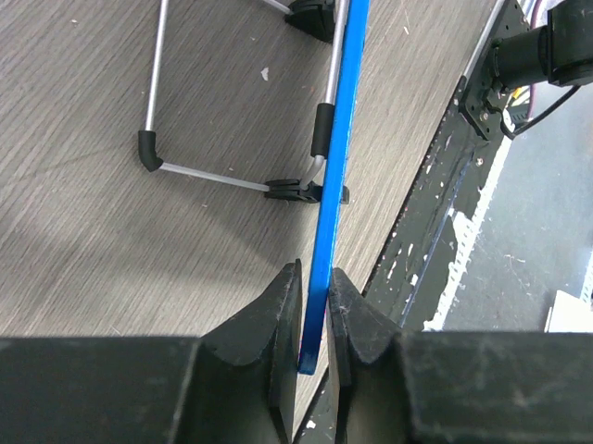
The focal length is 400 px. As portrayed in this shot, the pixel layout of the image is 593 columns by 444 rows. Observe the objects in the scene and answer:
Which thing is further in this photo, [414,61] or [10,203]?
[414,61]

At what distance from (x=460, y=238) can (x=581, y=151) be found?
0.388 m

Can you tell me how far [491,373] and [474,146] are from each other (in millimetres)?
506

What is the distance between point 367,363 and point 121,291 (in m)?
0.257

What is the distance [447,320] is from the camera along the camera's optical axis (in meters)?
0.456

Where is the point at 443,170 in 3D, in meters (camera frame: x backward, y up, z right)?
(-0.450, 0.059, 0.169)

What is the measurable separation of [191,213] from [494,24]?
459mm

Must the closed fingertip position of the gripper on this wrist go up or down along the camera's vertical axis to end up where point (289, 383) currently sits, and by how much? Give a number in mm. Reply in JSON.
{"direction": "down", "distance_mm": 23}

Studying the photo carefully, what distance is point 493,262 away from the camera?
20.02 inches

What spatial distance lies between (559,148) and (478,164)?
0.783 feet

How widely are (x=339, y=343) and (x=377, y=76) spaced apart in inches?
14.23

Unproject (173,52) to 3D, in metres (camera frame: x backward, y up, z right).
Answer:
(-0.281, 0.118, -0.084)

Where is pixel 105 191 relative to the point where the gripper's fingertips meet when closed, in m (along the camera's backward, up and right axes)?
(-0.110, 0.038, -0.126)

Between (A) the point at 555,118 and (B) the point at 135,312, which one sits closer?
(B) the point at 135,312

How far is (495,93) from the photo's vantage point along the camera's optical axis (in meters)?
0.488

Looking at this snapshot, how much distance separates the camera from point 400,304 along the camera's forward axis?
0.415 meters

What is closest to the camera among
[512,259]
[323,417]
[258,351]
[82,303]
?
[258,351]

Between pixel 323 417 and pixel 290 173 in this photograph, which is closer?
pixel 290 173

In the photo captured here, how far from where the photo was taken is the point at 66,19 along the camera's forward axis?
0.806 ft

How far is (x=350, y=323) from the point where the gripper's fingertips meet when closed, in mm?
62

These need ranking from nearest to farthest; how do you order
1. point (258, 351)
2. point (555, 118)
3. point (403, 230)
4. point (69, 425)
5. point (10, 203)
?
1. point (69, 425)
2. point (258, 351)
3. point (10, 203)
4. point (403, 230)
5. point (555, 118)

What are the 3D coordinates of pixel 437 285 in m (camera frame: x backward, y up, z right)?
(-0.444, -0.072, 0.160)

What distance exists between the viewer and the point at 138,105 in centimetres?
26.9

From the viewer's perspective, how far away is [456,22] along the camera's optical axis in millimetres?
460

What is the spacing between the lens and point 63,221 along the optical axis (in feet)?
0.810

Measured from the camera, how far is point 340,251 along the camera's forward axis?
0.366 metres

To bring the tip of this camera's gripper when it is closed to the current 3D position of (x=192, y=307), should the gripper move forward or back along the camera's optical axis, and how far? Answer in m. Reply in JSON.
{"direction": "forward", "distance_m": 0.142}
